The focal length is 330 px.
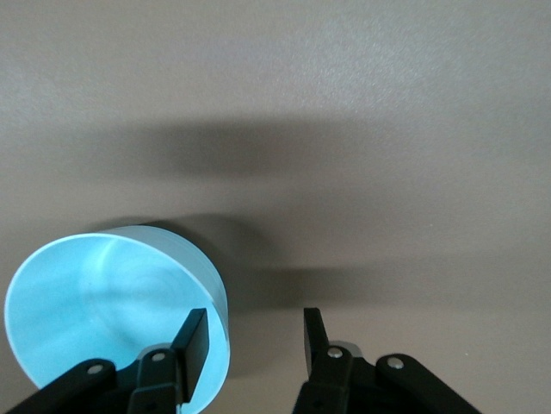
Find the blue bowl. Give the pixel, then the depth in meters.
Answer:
(103, 310), 0.220 meters

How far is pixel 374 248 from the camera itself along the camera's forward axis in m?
0.193

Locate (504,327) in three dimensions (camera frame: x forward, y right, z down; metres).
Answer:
(0.200, 0.137, 0.072)

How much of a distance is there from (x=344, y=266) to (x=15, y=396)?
26.0 centimetres

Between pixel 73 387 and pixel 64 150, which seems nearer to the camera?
pixel 73 387

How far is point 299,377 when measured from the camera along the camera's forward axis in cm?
22.2

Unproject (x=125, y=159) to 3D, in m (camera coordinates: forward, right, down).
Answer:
(0.190, -0.087, -0.028)

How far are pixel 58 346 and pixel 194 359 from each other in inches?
4.74

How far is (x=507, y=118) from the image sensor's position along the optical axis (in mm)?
168

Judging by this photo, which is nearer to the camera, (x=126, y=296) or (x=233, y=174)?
(x=233, y=174)

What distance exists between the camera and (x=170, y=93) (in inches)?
7.00

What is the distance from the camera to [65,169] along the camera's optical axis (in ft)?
0.638

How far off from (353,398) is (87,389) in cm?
8.1

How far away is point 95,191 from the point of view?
0.645 ft

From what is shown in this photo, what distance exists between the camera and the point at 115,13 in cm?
16.9

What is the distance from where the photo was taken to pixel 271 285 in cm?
20.8

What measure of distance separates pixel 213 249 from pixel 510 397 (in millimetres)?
213
